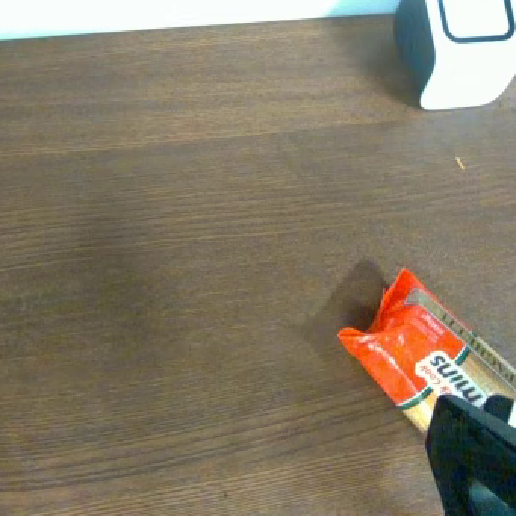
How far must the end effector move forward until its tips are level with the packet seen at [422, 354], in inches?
The packet seen at [422, 354]: 7.8 inches.
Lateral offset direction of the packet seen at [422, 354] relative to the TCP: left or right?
That's right.
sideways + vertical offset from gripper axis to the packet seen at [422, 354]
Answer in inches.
It's 6.2 inches right and 5.4 inches down in the gripper's frame.
